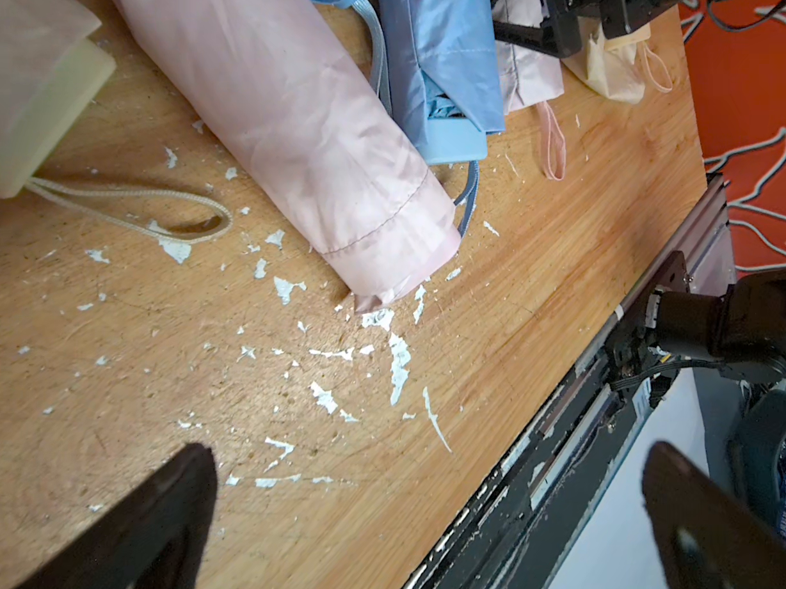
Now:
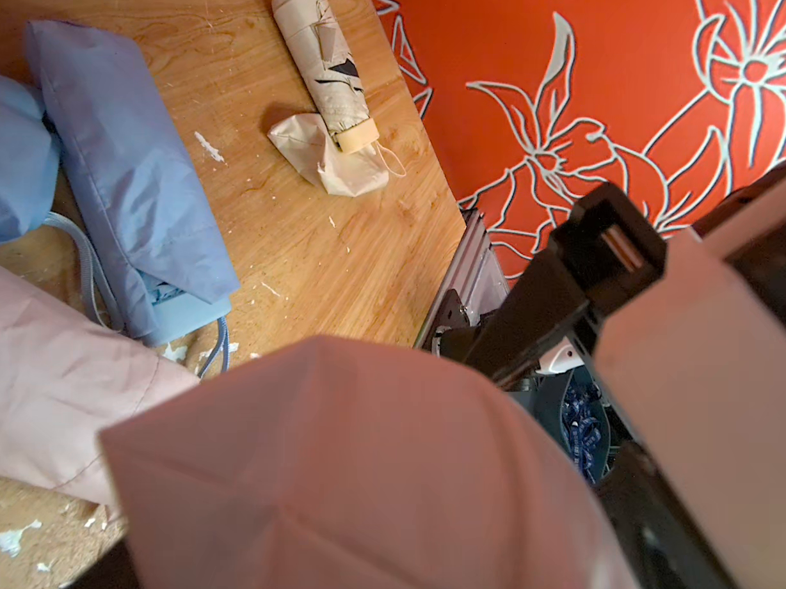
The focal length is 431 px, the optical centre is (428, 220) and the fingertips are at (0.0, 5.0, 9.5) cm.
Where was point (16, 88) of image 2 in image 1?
out of view
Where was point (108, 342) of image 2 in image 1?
[394, 126]
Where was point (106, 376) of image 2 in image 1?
[390, 157]
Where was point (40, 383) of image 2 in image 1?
[343, 132]
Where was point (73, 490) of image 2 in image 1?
[338, 263]
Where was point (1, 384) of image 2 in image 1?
[316, 117]
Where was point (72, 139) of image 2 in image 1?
out of view
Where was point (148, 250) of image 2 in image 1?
[437, 53]
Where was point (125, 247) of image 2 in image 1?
[418, 44]
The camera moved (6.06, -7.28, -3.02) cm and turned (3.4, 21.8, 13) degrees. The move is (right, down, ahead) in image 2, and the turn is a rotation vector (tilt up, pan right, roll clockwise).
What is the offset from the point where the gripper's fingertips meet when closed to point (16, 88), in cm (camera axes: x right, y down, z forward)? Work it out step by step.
In image 1: out of view, so can't triangulate
Depth by eye ≈ 21.2 cm
Right of the camera ≈ -20.3 cm
Down from the camera ≈ -6.1 cm
Offset = (right, down, depth) - fingertips = (-20.3, -6.1, 21.2) - (0.0, 5.0, 9.5) = (-20.3, -11.1, 11.7) cm
Would the fingertips close on that exact spot? no
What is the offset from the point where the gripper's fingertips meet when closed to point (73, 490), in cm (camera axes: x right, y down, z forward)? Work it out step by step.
In image 1: (338, 263)
Lens distortion: small, but non-square pixels can throw off triangulation
Depth by eye ≈ 20.4 cm
Right of the camera ≈ -16.9 cm
Down from the camera ≈ 12.0 cm
Offset = (right, down, depth) - fingertips = (-16.9, 12.0, 20.4) - (0.0, 5.0, 9.5) = (-16.9, 7.0, 10.9) cm
Would the fingertips close on that exact spot? no
